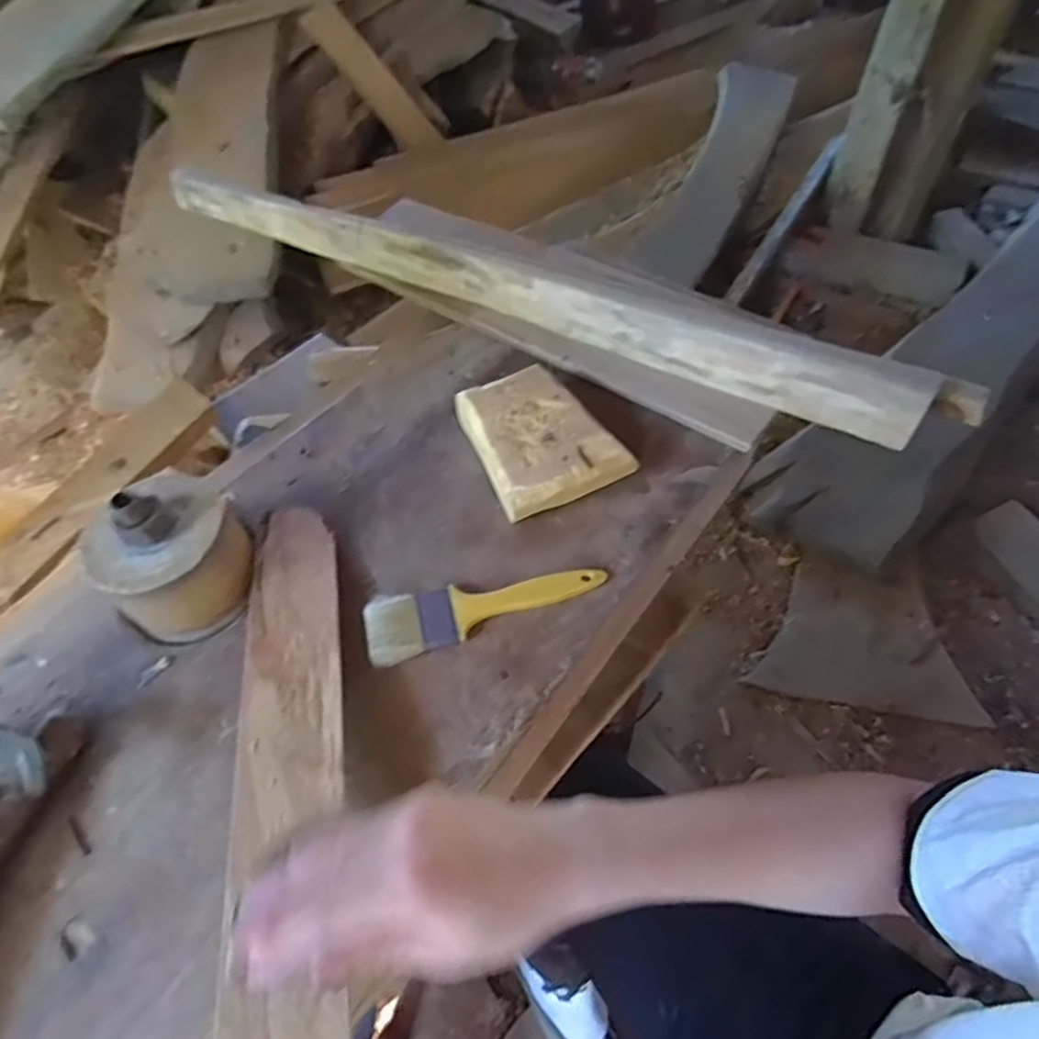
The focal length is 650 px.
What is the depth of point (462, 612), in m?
0.47
